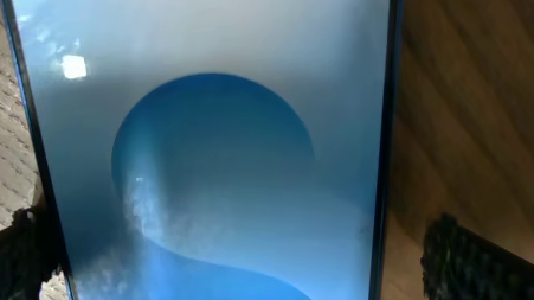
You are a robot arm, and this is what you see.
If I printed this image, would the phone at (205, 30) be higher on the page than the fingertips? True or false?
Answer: true
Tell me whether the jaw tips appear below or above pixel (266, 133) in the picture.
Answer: below
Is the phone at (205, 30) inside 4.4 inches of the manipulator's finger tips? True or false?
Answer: true
